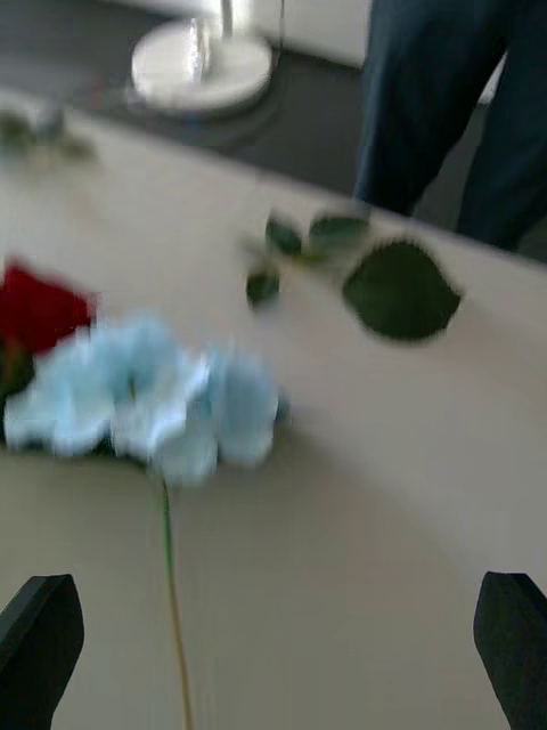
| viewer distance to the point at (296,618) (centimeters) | 27.8 |
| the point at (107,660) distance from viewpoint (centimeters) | 26.6 |
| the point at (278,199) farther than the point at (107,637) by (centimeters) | 17.4 |
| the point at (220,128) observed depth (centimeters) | 164.5 |
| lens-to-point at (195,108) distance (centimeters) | 164.9 |
